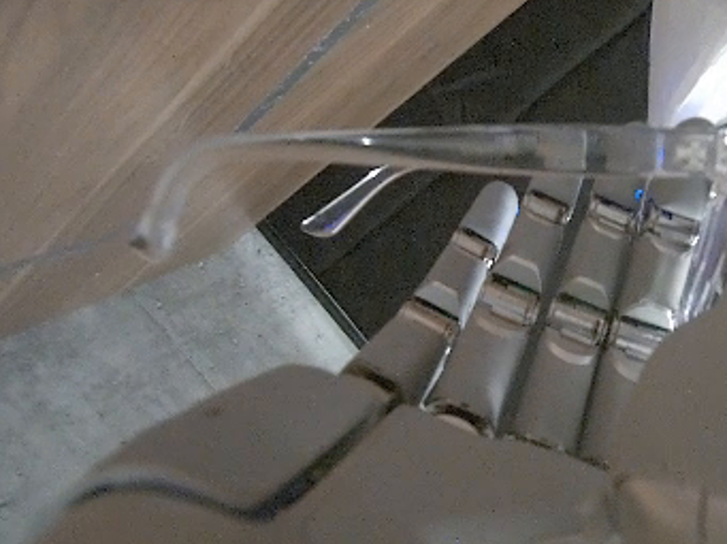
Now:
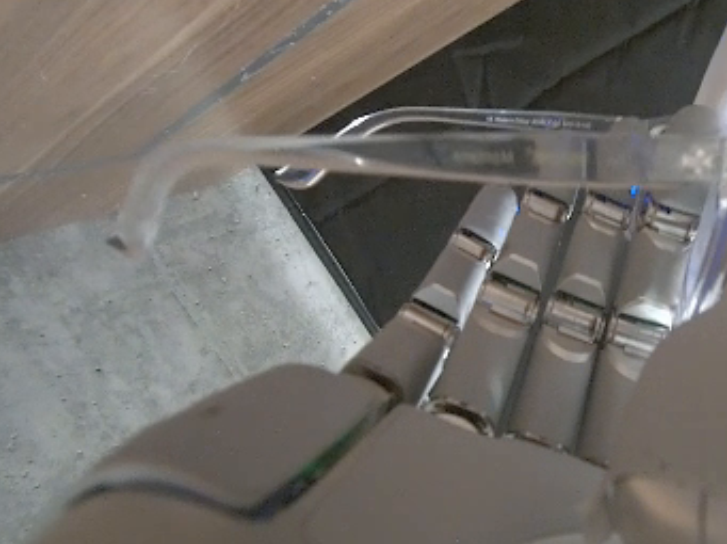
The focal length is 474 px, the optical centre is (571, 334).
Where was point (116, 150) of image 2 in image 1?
[125, 223]
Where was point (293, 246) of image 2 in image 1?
[298, 302]
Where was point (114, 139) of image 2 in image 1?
[123, 211]
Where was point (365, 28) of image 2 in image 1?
[346, 75]
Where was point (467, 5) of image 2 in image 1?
[439, 42]
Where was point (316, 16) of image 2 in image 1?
[300, 67]
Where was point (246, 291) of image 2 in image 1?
[257, 349]
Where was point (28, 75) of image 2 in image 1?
[44, 152]
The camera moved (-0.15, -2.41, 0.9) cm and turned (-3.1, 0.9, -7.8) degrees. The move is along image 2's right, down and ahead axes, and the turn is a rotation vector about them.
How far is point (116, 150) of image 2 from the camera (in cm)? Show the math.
In image 1: (125, 223)
Lens distortion: small, but non-square pixels can throw off triangulation
Depth ≈ 40.4 cm
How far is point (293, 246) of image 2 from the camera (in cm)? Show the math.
In image 1: (298, 302)
Lens distortion: small
With the camera's turn undone = (298, 302) rotated by (3.1, -0.9, 7.8) degrees = (295, 238)
Disparity in y = 238 − 246 = -8 px, too small to triangulate
Depth ≈ 79.5 cm
